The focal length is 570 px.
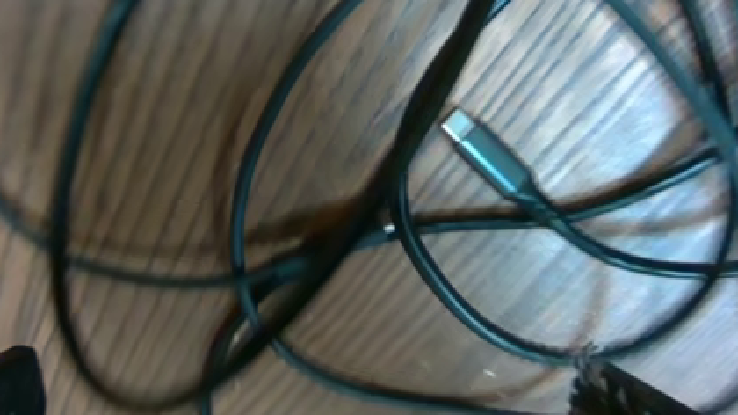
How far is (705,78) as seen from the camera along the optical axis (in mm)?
167

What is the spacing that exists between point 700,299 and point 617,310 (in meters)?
0.027

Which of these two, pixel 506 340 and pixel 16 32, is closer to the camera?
pixel 16 32

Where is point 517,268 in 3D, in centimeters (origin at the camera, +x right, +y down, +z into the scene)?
(4.7, 1.9, 18.9)

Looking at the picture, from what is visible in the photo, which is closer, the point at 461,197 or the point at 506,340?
the point at 461,197

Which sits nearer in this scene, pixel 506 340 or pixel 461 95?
pixel 461 95

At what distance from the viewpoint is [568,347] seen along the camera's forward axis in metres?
0.203

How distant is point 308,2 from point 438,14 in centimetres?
3.5

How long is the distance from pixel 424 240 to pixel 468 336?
4.0 centimetres

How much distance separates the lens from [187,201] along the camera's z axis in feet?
0.562

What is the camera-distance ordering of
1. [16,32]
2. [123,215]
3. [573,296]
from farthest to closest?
[573,296] → [123,215] → [16,32]

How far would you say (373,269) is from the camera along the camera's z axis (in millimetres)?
185

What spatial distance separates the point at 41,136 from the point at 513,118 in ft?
0.455

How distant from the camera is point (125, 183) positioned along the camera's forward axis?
6.60 inches

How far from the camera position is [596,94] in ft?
0.546

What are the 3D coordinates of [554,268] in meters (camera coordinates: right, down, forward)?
(0.059, 0.019, 0.190)

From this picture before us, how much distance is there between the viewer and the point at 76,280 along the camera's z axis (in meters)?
0.180

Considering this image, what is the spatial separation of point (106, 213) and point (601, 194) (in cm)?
15.2

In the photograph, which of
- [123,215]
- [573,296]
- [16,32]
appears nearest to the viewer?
[16,32]

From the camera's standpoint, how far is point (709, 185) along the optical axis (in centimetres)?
18.1

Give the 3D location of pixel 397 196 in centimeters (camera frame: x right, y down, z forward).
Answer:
(0.8, -0.4, 17.5)

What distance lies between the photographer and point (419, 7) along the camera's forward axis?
0.502 ft

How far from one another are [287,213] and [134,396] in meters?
0.092
